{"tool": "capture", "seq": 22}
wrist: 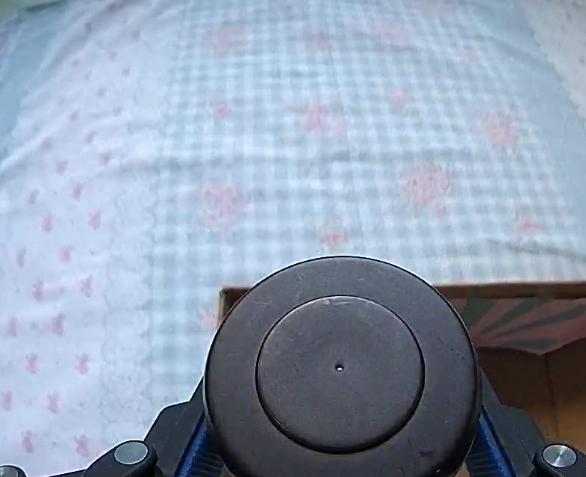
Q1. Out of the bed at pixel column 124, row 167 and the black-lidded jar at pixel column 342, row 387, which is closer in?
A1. black-lidded jar

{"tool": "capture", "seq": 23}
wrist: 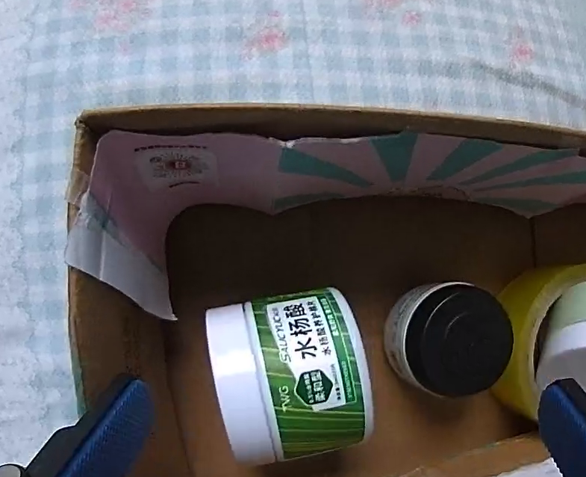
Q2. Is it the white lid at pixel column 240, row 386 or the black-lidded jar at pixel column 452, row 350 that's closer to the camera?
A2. white lid

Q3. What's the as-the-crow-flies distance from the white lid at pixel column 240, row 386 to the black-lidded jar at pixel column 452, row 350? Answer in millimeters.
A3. 92

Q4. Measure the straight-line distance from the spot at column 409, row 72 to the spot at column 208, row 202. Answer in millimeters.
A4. 132

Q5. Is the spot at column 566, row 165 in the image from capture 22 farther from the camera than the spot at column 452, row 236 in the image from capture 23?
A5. Yes

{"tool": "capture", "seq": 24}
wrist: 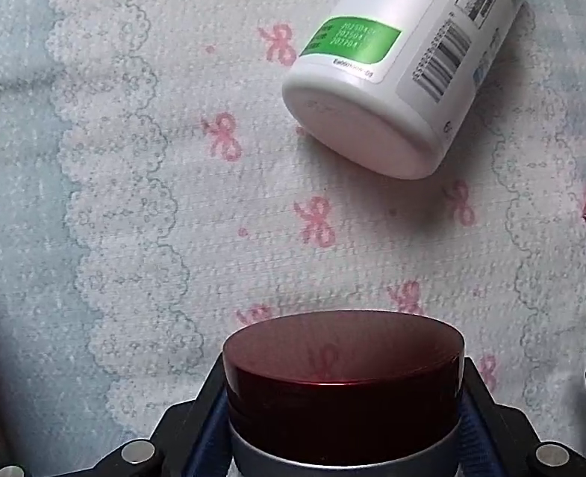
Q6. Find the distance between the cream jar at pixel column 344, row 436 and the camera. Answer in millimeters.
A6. 77

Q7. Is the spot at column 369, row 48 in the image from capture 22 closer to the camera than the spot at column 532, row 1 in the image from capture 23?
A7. No

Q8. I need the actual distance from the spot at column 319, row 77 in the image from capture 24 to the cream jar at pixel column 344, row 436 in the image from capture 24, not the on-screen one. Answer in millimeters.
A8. 78

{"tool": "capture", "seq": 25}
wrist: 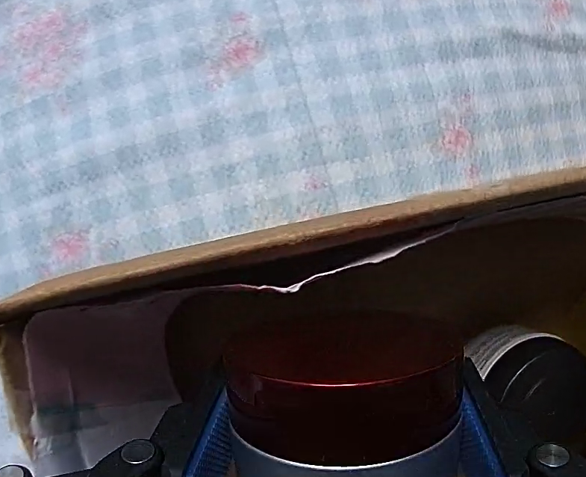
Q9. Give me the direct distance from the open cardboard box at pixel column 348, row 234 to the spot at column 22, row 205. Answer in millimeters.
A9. 157

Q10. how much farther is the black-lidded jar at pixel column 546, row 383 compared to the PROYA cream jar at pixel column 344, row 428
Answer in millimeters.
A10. 57

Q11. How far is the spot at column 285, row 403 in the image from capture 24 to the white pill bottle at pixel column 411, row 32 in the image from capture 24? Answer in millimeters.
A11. 86

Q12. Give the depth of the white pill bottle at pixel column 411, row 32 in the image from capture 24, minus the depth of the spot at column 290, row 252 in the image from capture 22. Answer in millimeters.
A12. -238

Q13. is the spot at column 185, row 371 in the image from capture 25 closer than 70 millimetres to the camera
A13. No

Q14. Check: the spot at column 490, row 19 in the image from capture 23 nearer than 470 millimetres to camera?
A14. Yes

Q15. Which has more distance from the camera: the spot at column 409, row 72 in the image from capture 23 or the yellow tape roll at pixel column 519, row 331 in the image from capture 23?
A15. spot at column 409, row 72 in the image from capture 23

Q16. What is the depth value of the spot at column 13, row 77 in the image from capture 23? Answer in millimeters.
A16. 214

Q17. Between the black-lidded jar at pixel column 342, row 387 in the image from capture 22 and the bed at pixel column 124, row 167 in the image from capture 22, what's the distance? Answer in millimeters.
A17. 346

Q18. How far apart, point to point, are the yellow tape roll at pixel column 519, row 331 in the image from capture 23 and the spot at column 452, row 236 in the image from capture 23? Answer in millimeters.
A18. 61

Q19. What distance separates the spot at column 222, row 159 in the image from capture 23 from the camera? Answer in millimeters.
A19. 156

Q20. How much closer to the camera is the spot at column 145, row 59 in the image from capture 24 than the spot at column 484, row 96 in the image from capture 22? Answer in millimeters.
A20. 273

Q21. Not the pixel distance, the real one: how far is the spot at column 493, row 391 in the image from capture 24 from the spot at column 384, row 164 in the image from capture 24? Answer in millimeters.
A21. 86

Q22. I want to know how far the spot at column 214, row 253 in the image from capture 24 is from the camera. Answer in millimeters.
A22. 137

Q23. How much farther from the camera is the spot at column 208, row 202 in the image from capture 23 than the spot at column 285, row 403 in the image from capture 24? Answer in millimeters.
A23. 127

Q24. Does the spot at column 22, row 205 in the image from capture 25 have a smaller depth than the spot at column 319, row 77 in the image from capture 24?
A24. No

